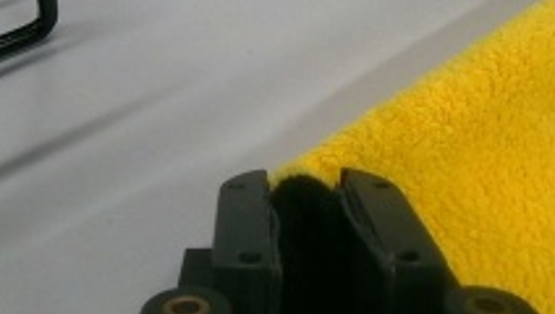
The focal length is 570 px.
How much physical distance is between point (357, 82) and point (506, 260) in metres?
0.06

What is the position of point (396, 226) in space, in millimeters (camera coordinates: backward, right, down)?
(-79, 16, 10)

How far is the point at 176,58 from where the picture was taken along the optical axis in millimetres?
134

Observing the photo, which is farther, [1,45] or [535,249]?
[1,45]

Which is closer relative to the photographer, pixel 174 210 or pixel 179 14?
pixel 174 210

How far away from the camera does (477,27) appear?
163mm

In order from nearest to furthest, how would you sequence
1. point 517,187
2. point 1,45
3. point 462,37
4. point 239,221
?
point 239,221 → point 517,187 → point 1,45 → point 462,37

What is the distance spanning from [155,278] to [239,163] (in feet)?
0.10

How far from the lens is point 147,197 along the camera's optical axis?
11.5cm

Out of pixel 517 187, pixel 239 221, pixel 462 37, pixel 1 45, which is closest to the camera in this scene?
pixel 239 221

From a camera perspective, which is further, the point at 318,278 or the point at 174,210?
the point at 174,210

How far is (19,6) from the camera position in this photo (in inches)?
5.20

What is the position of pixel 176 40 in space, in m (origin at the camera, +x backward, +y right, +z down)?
(-0.137, -0.024, -0.028)

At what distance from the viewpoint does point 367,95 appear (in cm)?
14.1

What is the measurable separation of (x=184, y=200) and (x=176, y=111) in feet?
0.07

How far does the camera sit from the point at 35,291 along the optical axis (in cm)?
10.1

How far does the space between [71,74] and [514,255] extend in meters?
0.10

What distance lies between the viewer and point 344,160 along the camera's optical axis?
9.8 cm

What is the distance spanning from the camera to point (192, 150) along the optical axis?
123mm

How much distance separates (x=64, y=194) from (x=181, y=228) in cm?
2.4

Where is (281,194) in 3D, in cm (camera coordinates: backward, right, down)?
(-9.5, 0.0, 0.6)

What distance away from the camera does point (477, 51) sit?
0.11 metres

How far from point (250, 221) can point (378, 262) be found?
0.063 ft
